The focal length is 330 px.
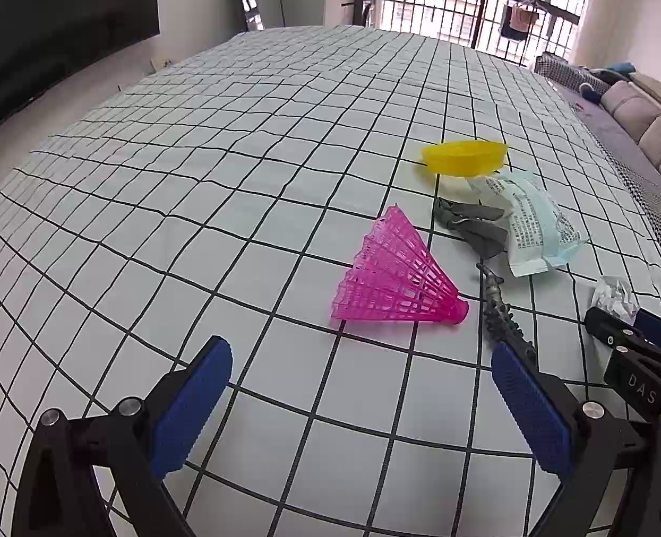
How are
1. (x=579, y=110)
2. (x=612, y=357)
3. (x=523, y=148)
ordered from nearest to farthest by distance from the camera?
(x=612, y=357) < (x=523, y=148) < (x=579, y=110)

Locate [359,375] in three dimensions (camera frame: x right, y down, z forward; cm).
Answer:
(1.4, 5.5, 15.9)

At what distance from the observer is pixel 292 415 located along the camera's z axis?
0.145m

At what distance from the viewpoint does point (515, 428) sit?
0.444ft

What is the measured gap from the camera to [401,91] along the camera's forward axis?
1.350 ft

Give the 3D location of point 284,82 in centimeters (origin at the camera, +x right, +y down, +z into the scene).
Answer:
(-7.3, -27.0, 41.9)

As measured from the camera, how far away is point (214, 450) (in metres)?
0.130

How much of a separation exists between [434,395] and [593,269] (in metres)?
0.183

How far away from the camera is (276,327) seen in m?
0.175

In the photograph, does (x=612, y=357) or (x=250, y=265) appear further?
(x=250, y=265)

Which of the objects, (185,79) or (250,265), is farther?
(185,79)

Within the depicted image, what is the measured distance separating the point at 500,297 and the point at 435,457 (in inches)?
4.02

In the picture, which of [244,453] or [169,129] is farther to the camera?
[169,129]

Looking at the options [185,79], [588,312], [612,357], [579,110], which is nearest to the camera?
[612,357]

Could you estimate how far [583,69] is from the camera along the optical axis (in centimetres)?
178.7

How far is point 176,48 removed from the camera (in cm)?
128.7

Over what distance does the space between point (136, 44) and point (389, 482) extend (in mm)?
1708

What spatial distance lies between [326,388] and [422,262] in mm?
80

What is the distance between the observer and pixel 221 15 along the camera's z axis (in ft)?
4.811

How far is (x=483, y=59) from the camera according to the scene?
2.151 feet

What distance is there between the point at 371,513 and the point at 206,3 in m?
2.128

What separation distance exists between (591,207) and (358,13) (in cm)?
313.4

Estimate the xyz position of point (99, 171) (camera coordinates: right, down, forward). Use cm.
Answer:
(-25.5, -9.9, 27.8)
